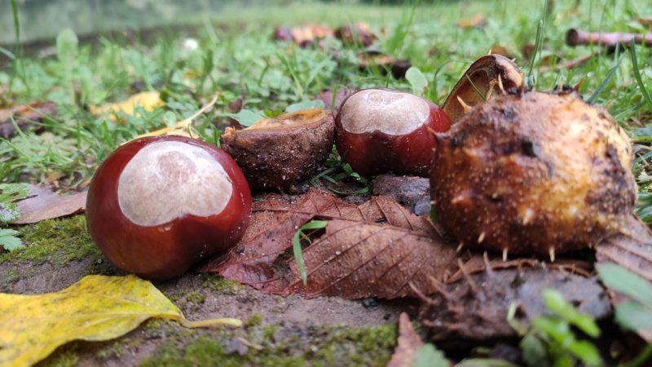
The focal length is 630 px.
Please verify whether the lens is less than 0.2 meters from the shiny brown chestnut seen at (x=167, y=205). Yes or no?
Answer: yes
What is the depth value of the curled dead leaf seen at (x=285, y=223), in meters? Tell me briefly.
Answer: 0.15 meters.
which one is more distant the yellow leaf seen at (x=180, y=125) or pixel (x=164, y=235)
Tell me briefly.
Answer: Farther: the yellow leaf seen at (x=180, y=125)
Please tell me the depth of pixel (x=614, y=244) as seen from the camera. Use meters. Tell me briefly.
Answer: About 0.11 meters.
